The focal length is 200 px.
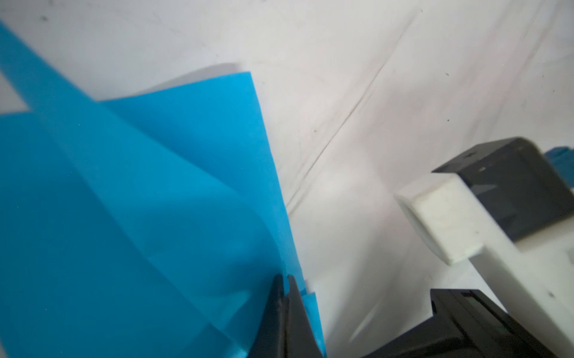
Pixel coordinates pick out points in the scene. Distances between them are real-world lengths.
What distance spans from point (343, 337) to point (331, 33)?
0.161m

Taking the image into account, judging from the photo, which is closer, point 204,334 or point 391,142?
point 204,334

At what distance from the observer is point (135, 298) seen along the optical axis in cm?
7.2

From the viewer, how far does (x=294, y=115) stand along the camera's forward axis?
9.8 centimetres

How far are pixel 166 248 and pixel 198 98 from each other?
5.4 cm

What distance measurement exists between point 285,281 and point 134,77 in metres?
0.095

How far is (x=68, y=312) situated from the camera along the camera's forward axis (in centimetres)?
6.5

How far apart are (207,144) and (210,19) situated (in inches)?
1.84

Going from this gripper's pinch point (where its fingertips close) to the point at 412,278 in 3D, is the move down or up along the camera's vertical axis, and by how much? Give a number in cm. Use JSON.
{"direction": "down", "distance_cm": 2.0}

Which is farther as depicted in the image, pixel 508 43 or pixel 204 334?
pixel 508 43

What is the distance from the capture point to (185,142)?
0.247 feet

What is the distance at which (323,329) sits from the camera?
0.372 feet

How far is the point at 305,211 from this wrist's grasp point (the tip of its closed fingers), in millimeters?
37

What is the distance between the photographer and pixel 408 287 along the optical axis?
144 mm

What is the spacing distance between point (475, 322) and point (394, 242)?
0.049m

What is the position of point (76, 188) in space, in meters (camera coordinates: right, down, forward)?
(-0.065, 0.004, 0.063)

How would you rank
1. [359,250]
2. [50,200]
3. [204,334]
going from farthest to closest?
[359,250]
[204,334]
[50,200]

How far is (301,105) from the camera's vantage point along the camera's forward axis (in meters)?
0.099

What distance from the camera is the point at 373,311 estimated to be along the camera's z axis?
0.130 metres

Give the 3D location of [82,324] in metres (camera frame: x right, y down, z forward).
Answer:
(-0.066, 0.046, 0.066)

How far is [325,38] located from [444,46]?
10.8cm

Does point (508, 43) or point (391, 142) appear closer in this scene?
point (391, 142)

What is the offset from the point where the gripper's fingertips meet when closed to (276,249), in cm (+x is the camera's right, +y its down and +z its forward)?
(-0.3, -1.8, 0.0)

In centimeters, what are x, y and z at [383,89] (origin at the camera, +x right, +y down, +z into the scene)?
(6.0, -4.9, 12.2)

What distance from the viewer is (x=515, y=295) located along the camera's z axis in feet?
0.242

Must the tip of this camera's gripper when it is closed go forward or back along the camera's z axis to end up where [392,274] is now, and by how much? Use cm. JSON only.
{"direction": "forward", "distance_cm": 4.2}

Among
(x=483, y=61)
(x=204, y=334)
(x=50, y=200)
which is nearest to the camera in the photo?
(x=50, y=200)
